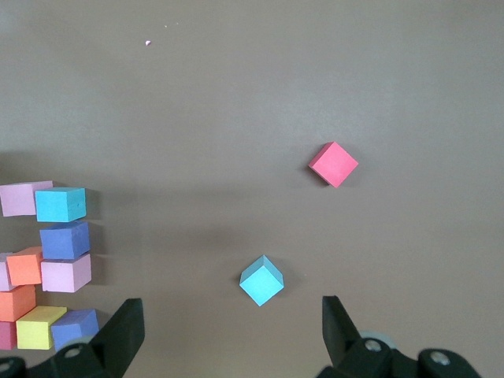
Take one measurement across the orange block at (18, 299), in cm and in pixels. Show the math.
Real size ≈ 6.6 cm
Edges: (18, 287), (18, 319)
Size in pixels = 319 - 287 = 32 px
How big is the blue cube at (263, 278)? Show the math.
Real size ≈ 7.5 cm
Edges: (247, 293), (276, 268)
Size in pixels = √((276 - 247)² + (293 - 268)²) = 38 px
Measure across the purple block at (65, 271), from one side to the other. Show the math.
Real size ≈ 6.5 cm
Edges: (64, 260), (69, 292)
Size in pixels = √((69 - 64)² + (292 - 260)²) = 32 px
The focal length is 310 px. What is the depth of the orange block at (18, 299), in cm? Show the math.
Distance = focal length · real size / size in pixels = 310 · 6.6 / 32 = 63.9 cm
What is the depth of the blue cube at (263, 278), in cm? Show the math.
Distance = focal length · real size / size in pixels = 310 · 7.5 / 38 = 61.2 cm
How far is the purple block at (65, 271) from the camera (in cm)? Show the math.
Distance = focal length · real size / size in pixels = 310 · 6.5 / 32 = 63.0 cm
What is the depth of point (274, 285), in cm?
57.2
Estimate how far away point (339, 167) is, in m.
0.537
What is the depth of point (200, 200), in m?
0.615
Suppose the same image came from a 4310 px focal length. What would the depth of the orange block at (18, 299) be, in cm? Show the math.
Distance = focal length · real size / size in pixels = 4310 · 6.6 / 32 = 888.9 cm
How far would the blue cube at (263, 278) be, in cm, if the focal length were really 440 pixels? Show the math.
Distance = focal length · real size / size in pixels = 440 · 7.5 / 38 = 86.8 cm
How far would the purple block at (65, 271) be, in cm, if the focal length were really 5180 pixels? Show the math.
Distance = focal length · real size / size in pixels = 5180 · 6.5 / 32 = 1052.2 cm
